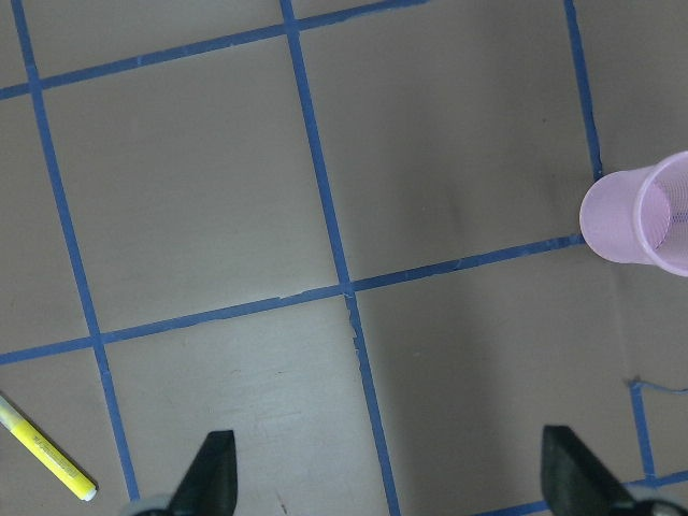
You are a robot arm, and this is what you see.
Q: Is the target, the cup near (x=639, y=214), left or right of where the fingers are?
A: right
Q: Estimate how far from the lens the cup near (x=639, y=214) is. I need it in inches.
A: 13.9 inches
